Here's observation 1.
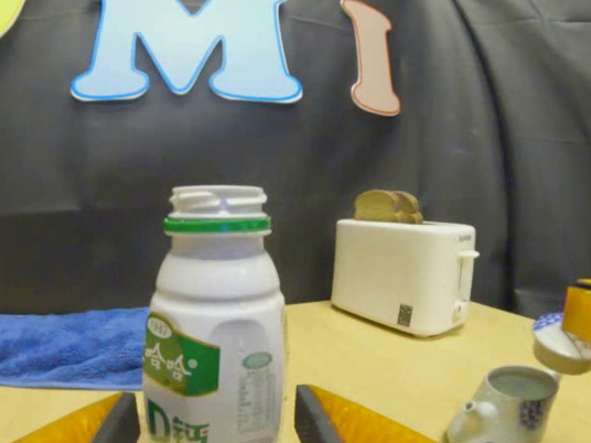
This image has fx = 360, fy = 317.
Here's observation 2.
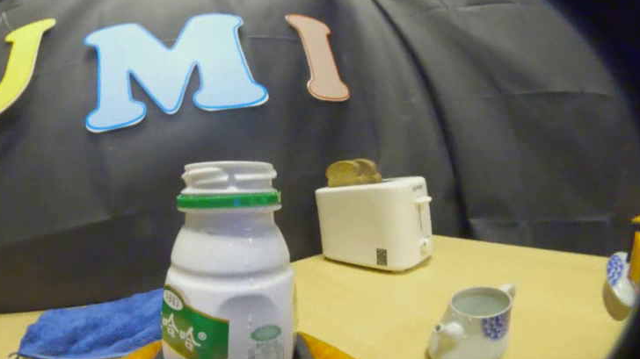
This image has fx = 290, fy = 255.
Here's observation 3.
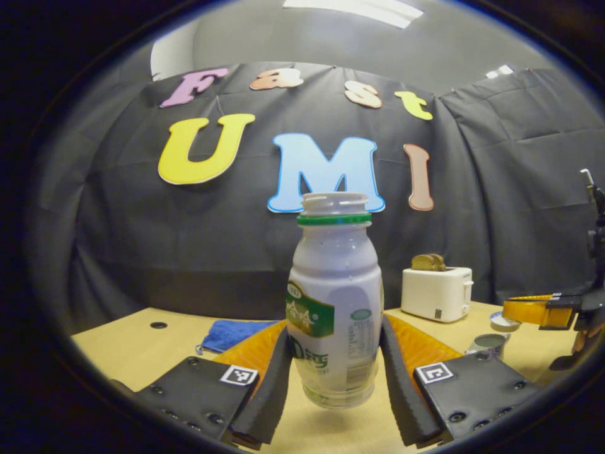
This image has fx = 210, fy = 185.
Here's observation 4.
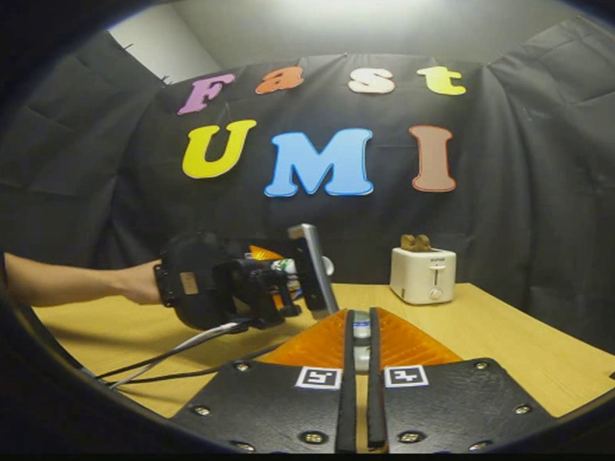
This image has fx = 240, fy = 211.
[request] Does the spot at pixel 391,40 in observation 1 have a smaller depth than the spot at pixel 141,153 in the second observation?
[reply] no
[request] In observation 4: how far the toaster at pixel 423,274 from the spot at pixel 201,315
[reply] 50 cm
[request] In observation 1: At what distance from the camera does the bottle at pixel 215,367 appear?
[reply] 10 cm
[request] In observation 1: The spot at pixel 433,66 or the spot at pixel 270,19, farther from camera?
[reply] the spot at pixel 433,66
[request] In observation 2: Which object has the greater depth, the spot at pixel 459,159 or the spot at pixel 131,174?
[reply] the spot at pixel 459,159
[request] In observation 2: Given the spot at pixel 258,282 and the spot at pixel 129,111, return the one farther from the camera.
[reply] the spot at pixel 129,111
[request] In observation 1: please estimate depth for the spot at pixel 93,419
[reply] 10 cm
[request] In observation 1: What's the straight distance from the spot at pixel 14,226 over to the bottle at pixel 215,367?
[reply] 49 cm
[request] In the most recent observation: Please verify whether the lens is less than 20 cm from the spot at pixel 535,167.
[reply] no
